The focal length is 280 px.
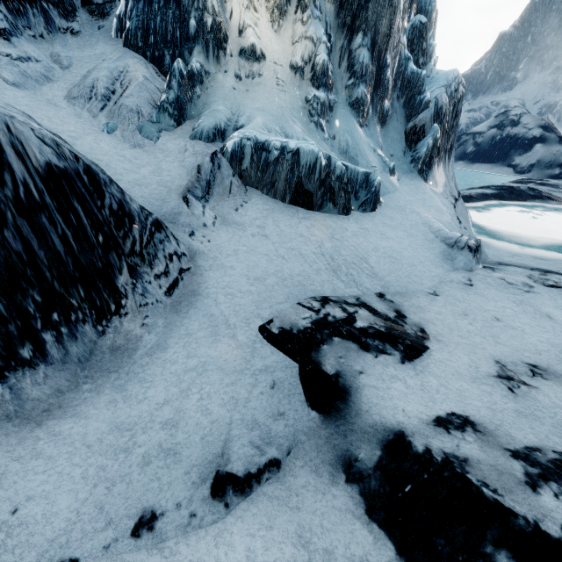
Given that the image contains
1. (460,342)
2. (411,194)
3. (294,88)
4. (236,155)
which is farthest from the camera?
(411,194)

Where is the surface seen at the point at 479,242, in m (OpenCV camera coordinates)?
(5.65, -1.09, 8.02)

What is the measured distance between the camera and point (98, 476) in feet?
8.82

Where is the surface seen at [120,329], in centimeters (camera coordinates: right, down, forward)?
(-210, 64, 368)

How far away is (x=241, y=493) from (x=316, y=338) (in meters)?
2.08

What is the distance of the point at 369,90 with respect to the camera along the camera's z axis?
1026cm

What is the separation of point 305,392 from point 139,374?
6.78ft

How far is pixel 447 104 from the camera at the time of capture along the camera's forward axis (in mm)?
12047

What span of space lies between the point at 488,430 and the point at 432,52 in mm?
17607

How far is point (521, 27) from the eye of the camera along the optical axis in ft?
211

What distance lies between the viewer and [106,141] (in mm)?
6332

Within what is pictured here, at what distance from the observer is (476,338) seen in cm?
483

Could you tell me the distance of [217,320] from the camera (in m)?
4.05

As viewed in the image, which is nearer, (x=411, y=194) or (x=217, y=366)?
(x=217, y=366)

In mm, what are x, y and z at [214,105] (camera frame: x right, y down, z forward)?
(-1870, -4941, 7926)

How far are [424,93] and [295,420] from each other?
13.4 meters

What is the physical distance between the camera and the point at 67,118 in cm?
633

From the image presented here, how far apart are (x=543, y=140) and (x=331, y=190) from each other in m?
37.1

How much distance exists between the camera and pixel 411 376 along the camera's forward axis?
3.83 m

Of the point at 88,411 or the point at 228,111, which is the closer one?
the point at 88,411

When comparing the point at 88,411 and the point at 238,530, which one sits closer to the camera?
the point at 238,530

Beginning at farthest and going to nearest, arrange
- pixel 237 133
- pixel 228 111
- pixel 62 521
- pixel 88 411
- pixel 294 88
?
pixel 294 88 > pixel 228 111 > pixel 237 133 > pixel 88 411 > pixel 62 521

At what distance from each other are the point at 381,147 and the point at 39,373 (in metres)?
11.9
